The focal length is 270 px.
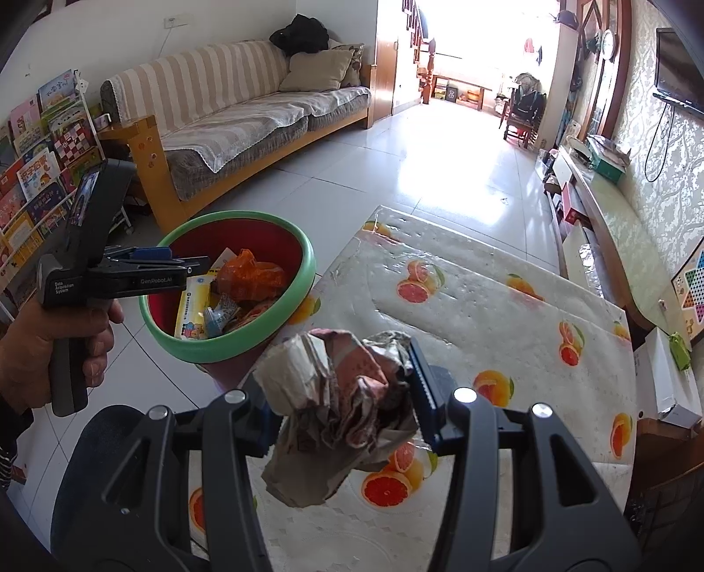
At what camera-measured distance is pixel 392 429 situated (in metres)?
0.090

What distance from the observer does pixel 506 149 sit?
7.135 feet

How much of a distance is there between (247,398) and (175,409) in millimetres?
765

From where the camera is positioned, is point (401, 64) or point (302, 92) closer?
point (302, 92)

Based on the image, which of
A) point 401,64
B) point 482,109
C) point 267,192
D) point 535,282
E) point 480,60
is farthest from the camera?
point 482,109

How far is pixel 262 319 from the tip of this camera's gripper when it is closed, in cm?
15.3

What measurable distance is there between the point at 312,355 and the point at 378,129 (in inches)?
95.97

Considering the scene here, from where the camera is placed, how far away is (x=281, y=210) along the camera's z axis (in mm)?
1209

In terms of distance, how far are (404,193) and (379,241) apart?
1.065 meters

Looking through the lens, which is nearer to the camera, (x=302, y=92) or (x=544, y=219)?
(x=544, y=219)

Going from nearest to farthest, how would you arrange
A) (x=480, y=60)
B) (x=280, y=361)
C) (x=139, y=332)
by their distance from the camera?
(x=280, y=361)
(x=139, y=332)
(x=480, y=60)

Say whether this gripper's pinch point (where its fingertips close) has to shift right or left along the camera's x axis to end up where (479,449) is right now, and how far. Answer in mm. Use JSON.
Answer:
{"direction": "right", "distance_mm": 31}

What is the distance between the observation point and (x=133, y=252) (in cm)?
21.4

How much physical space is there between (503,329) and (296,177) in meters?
1.384

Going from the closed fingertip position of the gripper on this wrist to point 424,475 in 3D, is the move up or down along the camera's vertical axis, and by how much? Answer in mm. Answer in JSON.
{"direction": "down", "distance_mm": 144}

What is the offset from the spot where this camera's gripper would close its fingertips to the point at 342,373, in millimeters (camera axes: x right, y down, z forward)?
(-4, -2, -38)

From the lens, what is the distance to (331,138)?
1.884 metres

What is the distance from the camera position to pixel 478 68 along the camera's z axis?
9.972 ft

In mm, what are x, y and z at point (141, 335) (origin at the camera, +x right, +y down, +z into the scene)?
(-729, 207, 722)

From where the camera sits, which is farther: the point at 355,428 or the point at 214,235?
the point at 214,235

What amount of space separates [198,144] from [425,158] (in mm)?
1460

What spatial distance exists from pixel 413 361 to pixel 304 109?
154.0 cm

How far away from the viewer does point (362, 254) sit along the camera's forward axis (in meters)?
0.377

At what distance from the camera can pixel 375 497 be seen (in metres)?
0.176

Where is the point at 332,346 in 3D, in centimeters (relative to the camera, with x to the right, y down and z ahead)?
(-0.6, 2.6, 9.6)

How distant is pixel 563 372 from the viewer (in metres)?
0.250

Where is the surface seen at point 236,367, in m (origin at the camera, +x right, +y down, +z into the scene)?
(-0.124, 0.100, 0.266)
